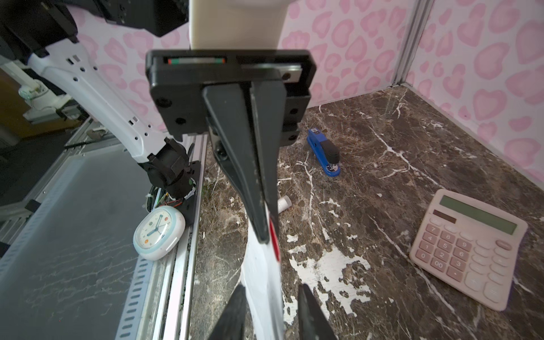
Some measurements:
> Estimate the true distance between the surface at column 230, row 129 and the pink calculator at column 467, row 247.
42.9cm
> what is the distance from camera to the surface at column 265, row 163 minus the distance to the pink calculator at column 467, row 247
-21.3cm
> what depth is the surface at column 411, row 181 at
42.8cm
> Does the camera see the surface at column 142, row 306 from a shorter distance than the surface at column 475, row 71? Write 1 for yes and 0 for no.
1
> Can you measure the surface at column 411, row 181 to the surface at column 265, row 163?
45.9cm
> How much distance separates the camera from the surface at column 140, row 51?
55.1cm
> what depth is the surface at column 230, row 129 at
9.7cm
